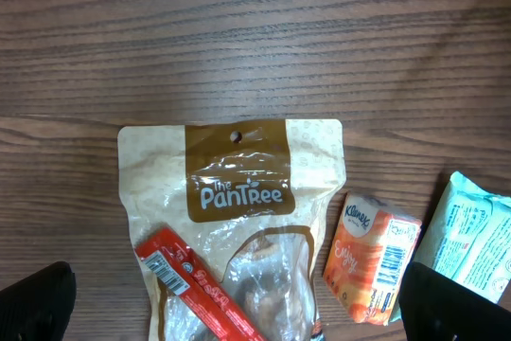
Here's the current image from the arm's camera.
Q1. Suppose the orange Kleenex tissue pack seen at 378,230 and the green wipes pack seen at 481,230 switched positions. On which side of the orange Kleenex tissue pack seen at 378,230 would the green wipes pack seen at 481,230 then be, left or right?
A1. left

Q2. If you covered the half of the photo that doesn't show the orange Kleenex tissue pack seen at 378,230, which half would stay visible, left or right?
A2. right

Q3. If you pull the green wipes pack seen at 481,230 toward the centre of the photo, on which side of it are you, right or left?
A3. left

